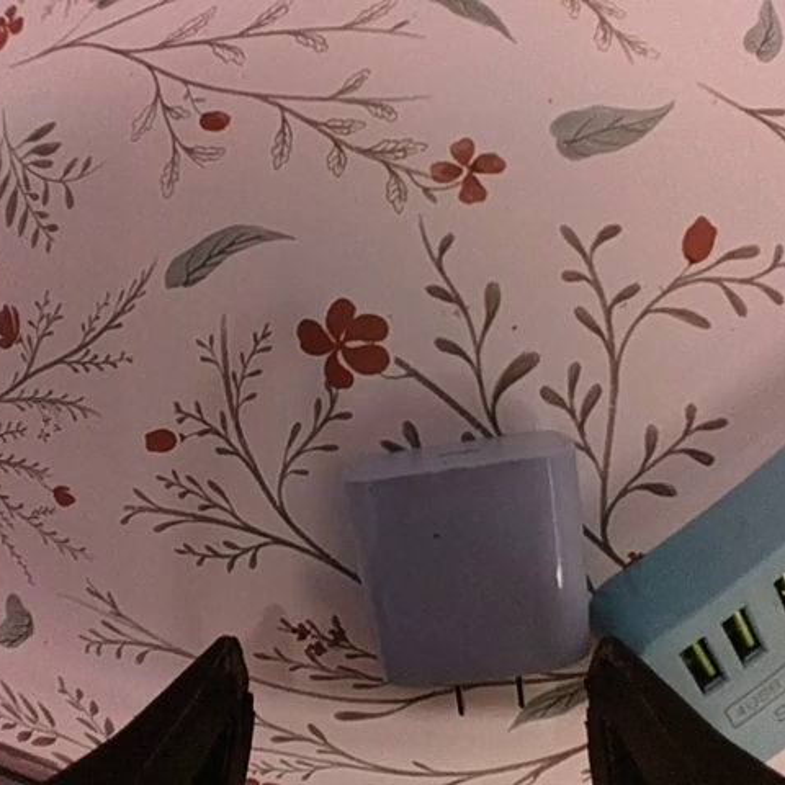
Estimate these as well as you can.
What translation, in inches, carries the fingertip point onto the teal power strip? Express it along the camera axes: x right, y up, z backward.
(2.6, 0.4, 0.4)

